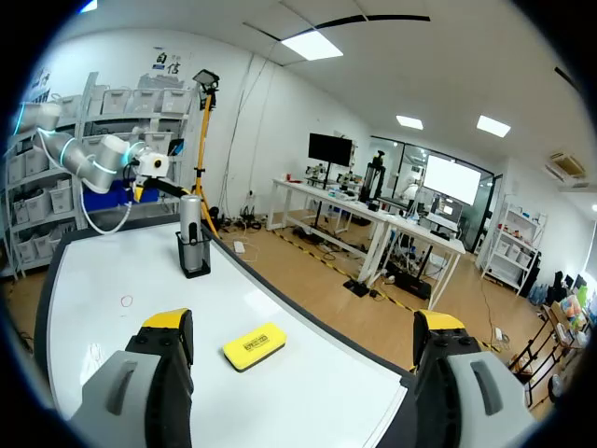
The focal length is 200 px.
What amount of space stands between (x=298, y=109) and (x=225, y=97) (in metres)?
1.49

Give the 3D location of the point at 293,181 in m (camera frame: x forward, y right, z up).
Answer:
(2.693, -0.139, 0.654)

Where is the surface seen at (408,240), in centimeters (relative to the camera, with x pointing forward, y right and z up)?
(277.2, 164.1, -18.7)

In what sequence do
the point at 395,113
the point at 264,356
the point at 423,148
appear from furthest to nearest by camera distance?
the point at 423,148
the point at 395,113
the point at 264,356

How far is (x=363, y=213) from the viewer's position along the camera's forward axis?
178.9cm

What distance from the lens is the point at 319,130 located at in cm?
372.7

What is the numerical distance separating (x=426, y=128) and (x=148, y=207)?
5705 millimetres

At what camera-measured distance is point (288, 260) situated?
84.96 inches

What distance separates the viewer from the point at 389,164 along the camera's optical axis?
5330mm

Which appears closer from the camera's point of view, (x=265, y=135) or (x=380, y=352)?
(x=380, y=352)

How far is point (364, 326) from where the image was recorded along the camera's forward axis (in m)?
1.39

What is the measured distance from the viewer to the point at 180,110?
130.5cm

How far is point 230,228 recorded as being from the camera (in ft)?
8.78

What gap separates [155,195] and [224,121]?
1.43 m

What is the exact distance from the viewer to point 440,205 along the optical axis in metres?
1.70

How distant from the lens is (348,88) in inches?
121.09

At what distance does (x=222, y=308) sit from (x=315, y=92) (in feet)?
13.48

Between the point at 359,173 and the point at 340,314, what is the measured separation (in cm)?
489.9

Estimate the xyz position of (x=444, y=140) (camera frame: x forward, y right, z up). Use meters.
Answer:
(3.955, 3.859, 2.403)

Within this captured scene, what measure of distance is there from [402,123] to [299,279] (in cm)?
445.0

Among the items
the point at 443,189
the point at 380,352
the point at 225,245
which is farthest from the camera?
the point at 443,189

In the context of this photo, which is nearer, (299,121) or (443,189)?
(443,189)

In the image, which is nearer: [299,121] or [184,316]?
[184,316]
